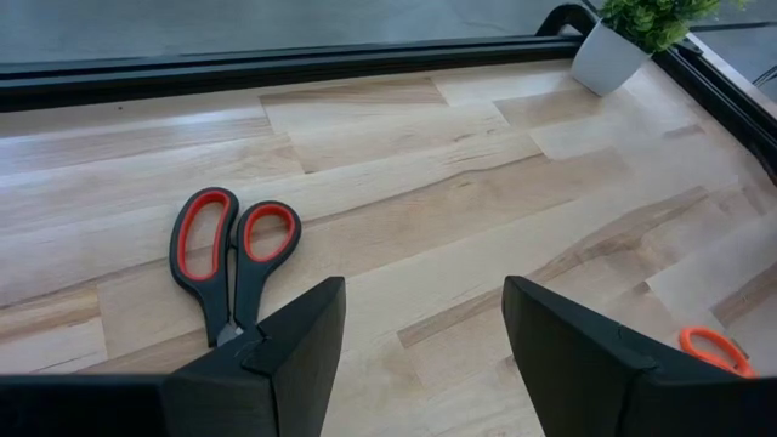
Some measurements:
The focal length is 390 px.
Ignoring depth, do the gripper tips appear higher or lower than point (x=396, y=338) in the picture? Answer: Higher.
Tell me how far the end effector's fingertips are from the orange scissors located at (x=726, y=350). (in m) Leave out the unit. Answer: 0.335
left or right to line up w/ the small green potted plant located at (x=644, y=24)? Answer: right
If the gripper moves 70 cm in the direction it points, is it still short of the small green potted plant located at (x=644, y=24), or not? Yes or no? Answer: No.
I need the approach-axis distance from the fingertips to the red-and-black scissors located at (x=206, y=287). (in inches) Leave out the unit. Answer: 3.9
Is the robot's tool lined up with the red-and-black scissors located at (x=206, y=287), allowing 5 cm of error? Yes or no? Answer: No.
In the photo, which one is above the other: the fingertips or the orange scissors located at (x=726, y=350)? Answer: The fingertips.
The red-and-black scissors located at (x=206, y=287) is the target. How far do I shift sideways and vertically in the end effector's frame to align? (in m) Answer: 0.115 left, 0.055 down
